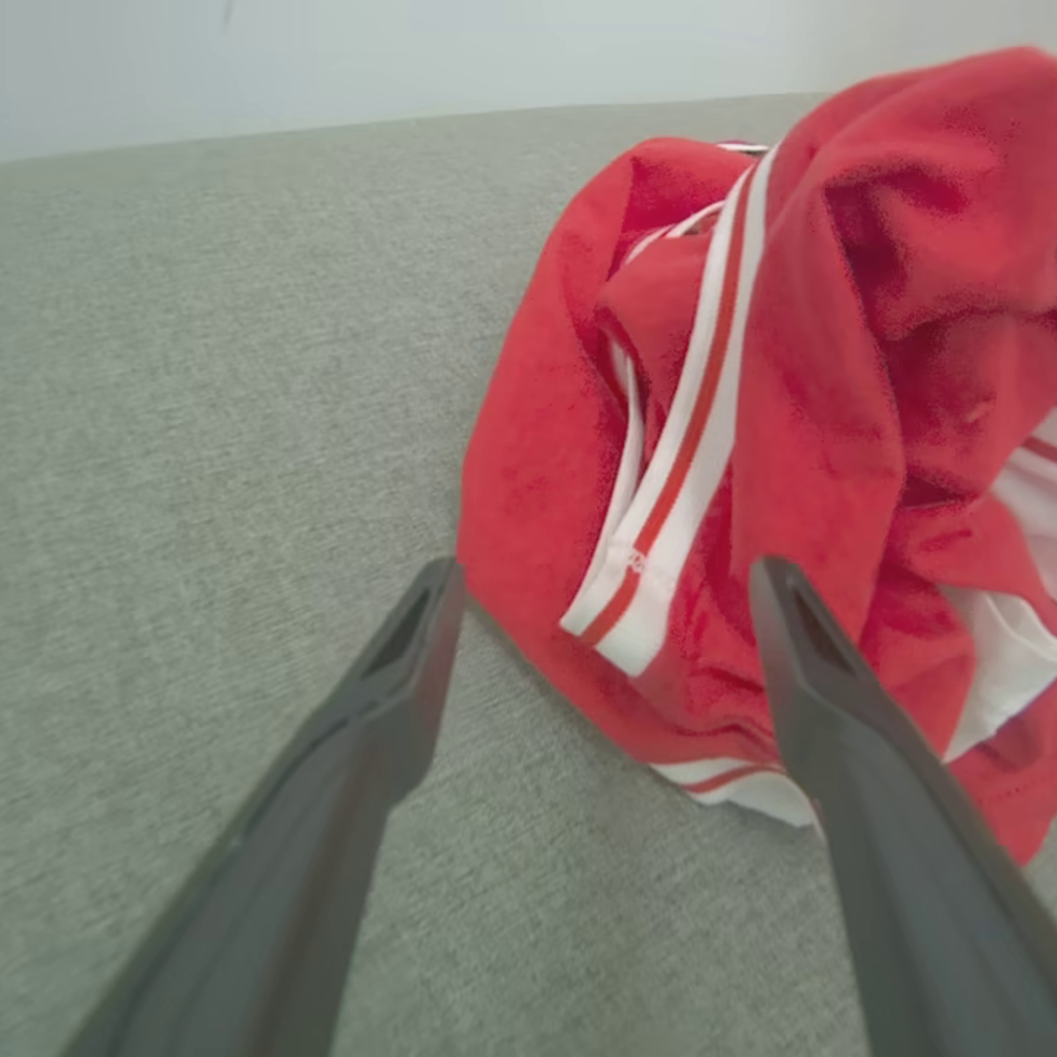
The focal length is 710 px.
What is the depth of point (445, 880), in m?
0.14
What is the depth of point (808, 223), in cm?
11.2
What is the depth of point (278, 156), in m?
0.29
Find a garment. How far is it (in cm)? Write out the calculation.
Pixel: (894, 335)
Endpoints: (683, 786), (1045, 56)
Apparent size = sqrt((1045 - 683)^2 + (786 - 56)^2) = 815 px
Real size ≈ 14.1 cm
Distance from the camera = focal length * real size / apparent size = 710 * 14.1 / 815 = 12.3 cm
